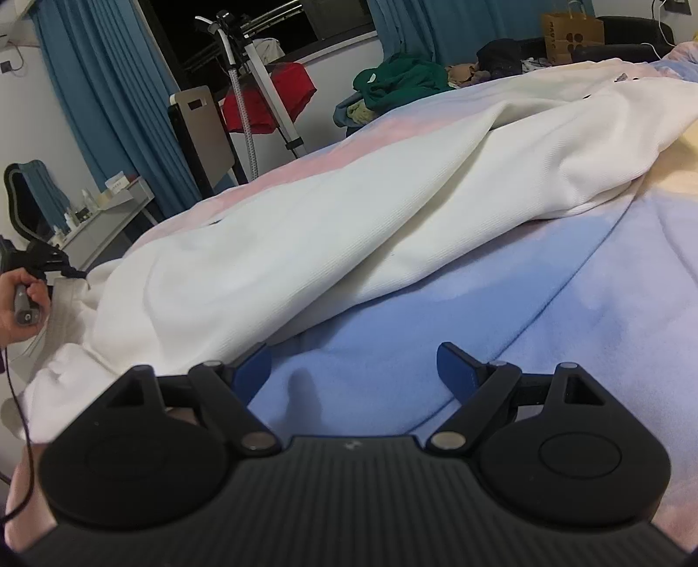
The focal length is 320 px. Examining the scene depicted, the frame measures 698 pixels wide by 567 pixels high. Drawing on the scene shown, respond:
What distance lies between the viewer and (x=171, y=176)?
165.9 cm

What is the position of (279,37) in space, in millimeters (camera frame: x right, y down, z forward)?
(-511, -1596, 1734)

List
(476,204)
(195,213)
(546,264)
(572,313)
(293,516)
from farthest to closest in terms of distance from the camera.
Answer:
(195,213)
(476,204)
(546,264)
(572,313)
(293,516)

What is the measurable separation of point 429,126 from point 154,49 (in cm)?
179.9

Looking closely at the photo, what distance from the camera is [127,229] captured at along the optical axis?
1728 mm

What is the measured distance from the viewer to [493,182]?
227mm

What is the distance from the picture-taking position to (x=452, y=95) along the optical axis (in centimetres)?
49.7

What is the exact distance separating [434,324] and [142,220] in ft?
6.995

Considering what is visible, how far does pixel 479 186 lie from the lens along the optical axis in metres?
0.229

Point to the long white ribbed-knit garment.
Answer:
[306,227]

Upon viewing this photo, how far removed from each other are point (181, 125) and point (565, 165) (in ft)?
3.455

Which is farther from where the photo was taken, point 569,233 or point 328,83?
point 328,83

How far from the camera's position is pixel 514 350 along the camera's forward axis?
0.155 meters

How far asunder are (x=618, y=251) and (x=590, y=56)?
3.412 feet

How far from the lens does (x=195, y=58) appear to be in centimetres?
158.8

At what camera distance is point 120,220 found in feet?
4.453

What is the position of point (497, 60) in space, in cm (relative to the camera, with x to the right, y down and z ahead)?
(57.2, -85.3, 100.6)

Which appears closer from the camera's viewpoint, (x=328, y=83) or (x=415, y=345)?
(x=415, y=345)
